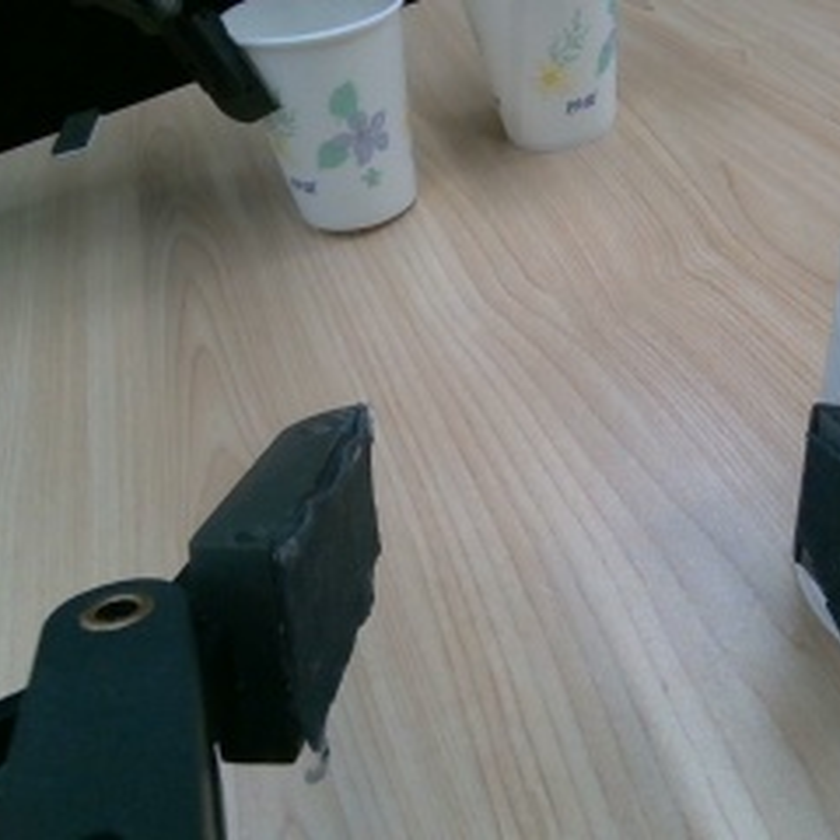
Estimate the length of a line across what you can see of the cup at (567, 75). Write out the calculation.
Real size ≈ 5.4 cm
Edges: (488, 75), (614, 75)
Apparent size = 614 − 488 = 126 px
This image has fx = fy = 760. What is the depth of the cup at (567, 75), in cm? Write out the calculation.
Distance = focal length × real size ÷ apparent size = 760 × 5.4 ÷ 126 = 32.6 cm
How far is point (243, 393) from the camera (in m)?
0.28
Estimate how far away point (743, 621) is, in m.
0.19
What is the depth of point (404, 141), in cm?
31.3
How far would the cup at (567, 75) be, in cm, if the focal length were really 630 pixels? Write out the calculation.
Distance = focal length × real size ÷ apparent size = 630 × 5.4 ÷ 126 = 27.0 cm
